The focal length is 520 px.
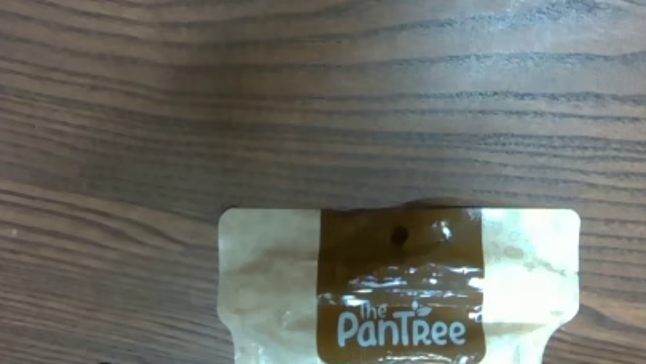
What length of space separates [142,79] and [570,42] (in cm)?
17.0

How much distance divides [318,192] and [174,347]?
0.104 metres

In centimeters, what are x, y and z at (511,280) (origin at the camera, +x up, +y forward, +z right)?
(-4.1, 20.5, 7.8)

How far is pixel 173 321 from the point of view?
0.247 meters

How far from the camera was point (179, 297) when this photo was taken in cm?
24.4

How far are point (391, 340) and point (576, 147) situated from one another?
11.0 centimetres

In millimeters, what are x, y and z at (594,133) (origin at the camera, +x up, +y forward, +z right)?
(20, 201, 111)

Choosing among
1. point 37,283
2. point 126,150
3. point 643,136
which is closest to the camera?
point 643,136

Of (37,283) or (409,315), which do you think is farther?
(37,283)

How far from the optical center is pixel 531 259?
208mm

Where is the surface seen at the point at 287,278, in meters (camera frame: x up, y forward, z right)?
(-0.040, 0.217, -0.014)

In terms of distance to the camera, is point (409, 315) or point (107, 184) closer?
point (409, 315)

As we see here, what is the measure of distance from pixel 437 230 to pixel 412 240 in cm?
1.1

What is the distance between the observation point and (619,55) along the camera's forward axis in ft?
0.633

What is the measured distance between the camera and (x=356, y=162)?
0.713ft

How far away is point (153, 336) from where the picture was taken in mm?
251

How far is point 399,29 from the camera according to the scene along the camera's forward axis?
20.2 centimetres

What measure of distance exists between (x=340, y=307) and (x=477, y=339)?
0.189 feet

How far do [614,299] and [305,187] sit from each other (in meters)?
0.148

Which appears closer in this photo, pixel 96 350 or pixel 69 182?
pixel 69 182

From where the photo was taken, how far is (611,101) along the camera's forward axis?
197 millimetres

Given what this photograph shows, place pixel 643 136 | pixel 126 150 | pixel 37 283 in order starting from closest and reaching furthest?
pixel 643 136 < pixel 126 150 < pixel 37 283

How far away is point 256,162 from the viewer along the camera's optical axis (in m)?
0.223
